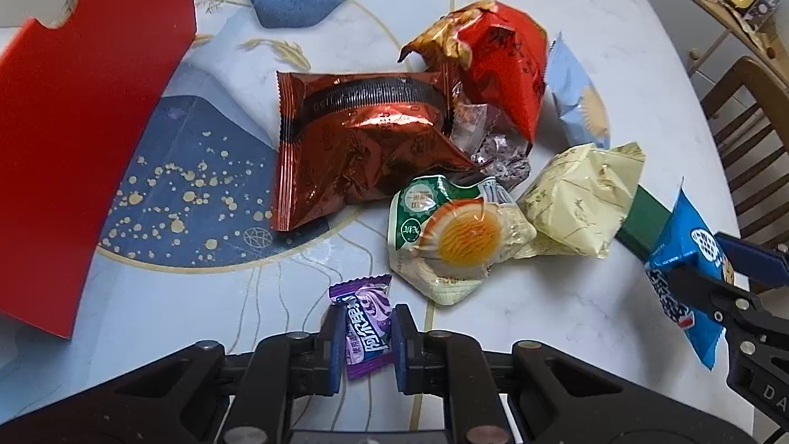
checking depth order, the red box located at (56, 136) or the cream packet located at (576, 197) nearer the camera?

red box

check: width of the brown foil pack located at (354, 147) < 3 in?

yes

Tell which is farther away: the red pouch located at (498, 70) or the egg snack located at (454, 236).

red pouch

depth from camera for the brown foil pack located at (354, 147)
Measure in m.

0.172

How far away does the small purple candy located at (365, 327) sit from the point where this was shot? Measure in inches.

5.9

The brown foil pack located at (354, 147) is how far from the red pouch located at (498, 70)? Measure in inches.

3.8

